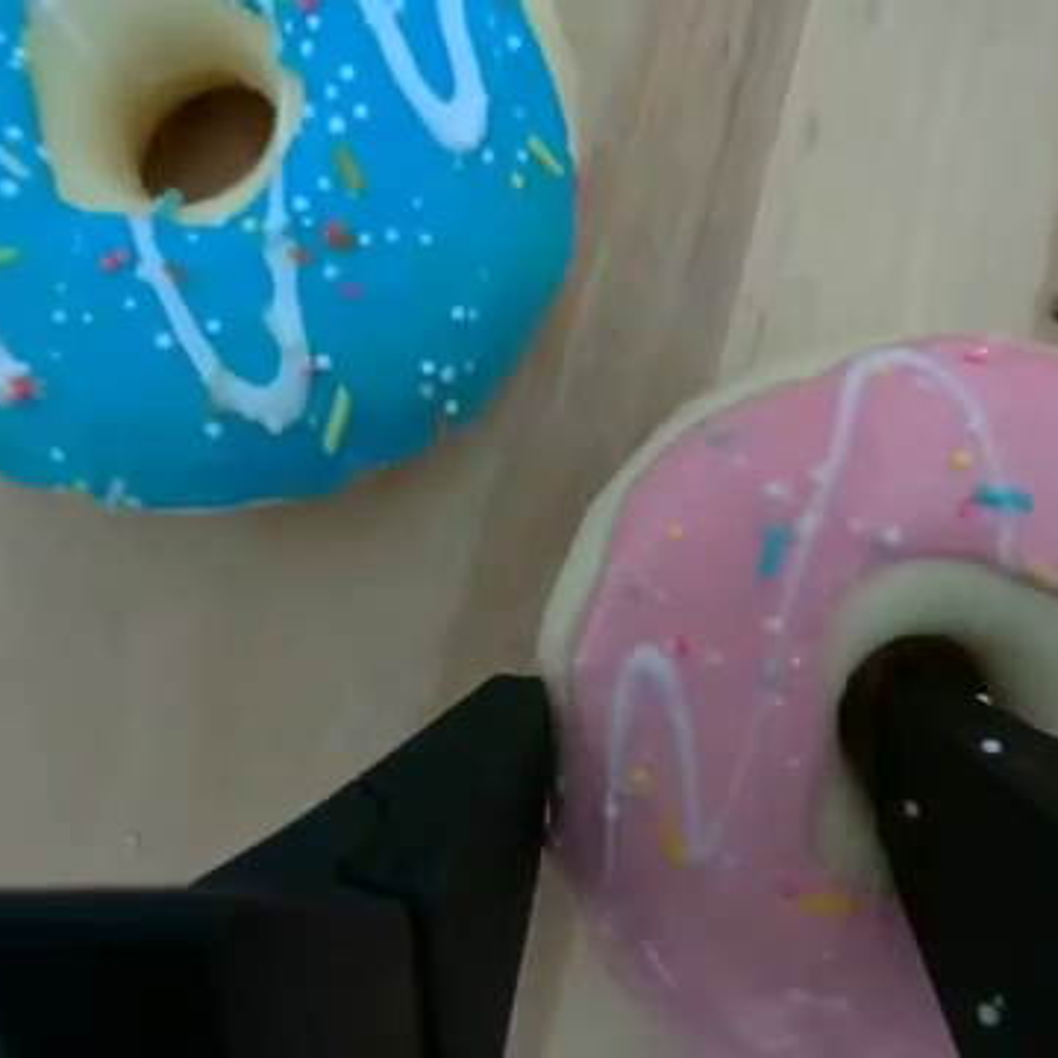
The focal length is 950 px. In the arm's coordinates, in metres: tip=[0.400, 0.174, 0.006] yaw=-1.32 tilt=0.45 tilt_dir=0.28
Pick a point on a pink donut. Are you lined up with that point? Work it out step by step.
Pink donut: pixel (962, 648)
Going straight down, the gripper lands at: (710, 694)
Error right in the picture ~ 0.025 m
Error up in the picture ~ 0.006 m
Picture right, in the arm's axes = (cos(yaw), sin(yaw)) = (cos(-1.32), sin(-1.32)) = (0.248, -0.969)
Picture up, in the arm's axes = (-sin(yaw), cos(yaw)) = (0.969, 0.248)
Move = error right * picture right + error up * picture up = 0.025 * (0.248, -0.969) + 0.006 * (0.969, 0.248) = (0.012, -0.023) m
Goal = tip + move = (0.400, 0.174) + (0.012, -0.023) = (0.412, 0.151) m
Distance to move = sqrt(0.012**2 + (-0.023)**2) = 0.026 m
Lined up (within 0.02 m)? 0.026 >= 0.02, so no
